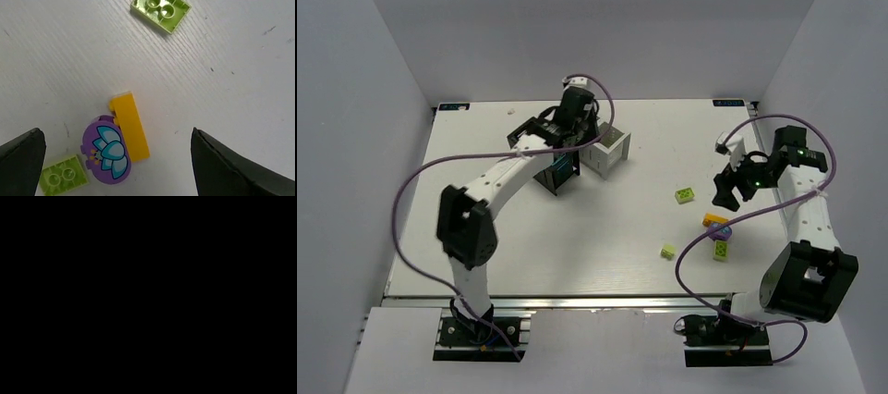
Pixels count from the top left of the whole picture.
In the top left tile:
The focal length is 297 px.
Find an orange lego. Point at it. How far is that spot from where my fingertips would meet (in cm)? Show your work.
Where the fingertips would meet: at (117, 135), depth: about 14.9 cm
Orange lego: at (130, 127), depth: about 27.6 cm
Forward = object depth - fingertip depth = 27.6 - 14.9 = 12.7 cm
Right of the fingertips: about 0.6 cm
Down from the fingertips: about 0.7 cm
Straight-line distance = sqrt(forward^2 + right^2 + down^2) = sqrt(12.7^2 + 0.6^2 + 0.7^2) = 12.7 cm
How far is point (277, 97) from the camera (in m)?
0.30
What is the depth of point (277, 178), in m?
0.09
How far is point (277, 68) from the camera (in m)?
0.30
